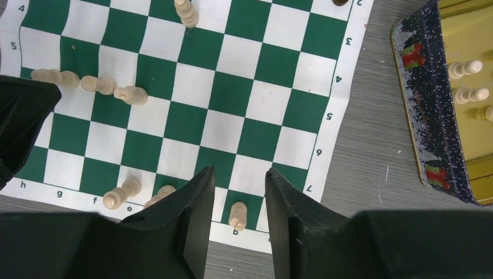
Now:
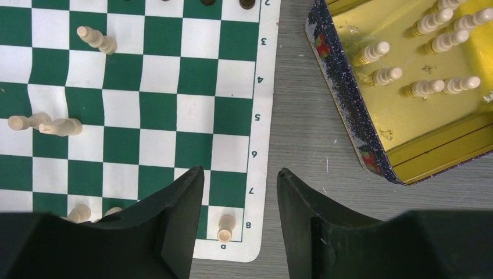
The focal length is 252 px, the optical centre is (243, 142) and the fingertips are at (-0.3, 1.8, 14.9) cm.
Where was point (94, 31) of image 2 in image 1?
[189, 2]
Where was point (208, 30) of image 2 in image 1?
[295, 20]
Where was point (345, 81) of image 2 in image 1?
[436, 94]
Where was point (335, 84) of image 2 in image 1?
[417, 96]
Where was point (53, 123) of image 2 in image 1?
[127, 90]
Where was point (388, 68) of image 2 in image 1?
[471, 88]
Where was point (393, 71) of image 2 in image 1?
[480, 91]
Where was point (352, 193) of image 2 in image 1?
[405, 205]
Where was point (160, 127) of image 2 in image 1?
[228, 111]
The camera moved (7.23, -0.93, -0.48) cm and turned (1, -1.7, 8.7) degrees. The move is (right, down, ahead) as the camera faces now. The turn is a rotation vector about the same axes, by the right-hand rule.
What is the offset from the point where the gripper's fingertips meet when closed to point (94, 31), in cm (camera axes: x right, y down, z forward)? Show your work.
Same point in image 1: (189, 2)
Lens distortion: small
With the camera's turn undone = (189, 2) rotated by (-1, 1.7, -8.7) degrees = (177, 18)
Disparity in x = 177 - 94 = 83 px
Pixels from centre = 177 - 243 = -66 px
Depth = (focal length * move right - pixels from centre * move ahead) / disparity = (252 * 7.23 - (-66) * (-0.48)) / 83 = (1821.96 - 31.68) / 83 = 1790.28 / 83 = 21.6 cm
Right of the camera ~ -12.9 cm
Down from the camera ~ -9.7 cm
From the fingertips = (right, down, depth) - fingertips = (-12.9, -9.7, 21.6) - (-0.3, 1.8, 14.9) = (-12.6, -11.5, 6.7) cm
Would closing now pinch that exact spot? no
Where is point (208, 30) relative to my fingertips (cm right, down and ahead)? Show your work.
Same point in image 1: (295, 20)
Lens distortion: small
With the camera's turn undone = (295, 20) rotated by (-1, 1.7, -8.7) degrees = (284, 18)
Disparity in x = 284 - 208 = 76 px
Pixels from centre = 284 - 243 = 41 px
Depth = (focal length * move right - pixels from centre * move ahead) / disparity = (252 * 7.23 - 41 * (-0.48)) / 76 = (1821.96 - (-19.68)) / 76 = 1841.64 / 76 = 24.2 cm
Right of the camera = (x - centre x) * depth / focal length = (208 - 243) * 24.2 / 252 = -3.4 cm
Down from the camera = (y - centre y) * depth / focal length = (30 - 142) * 24.2 / 252 = -10.8 cm
From the fingertips = (right, down, depth) - fingertips = (-3.4, -10.8, 24.2) - (-0.3, 1.8, 14.9) = (-3.1, -12.6, 9.3) cm
Would closing now pinch that exact spot? no
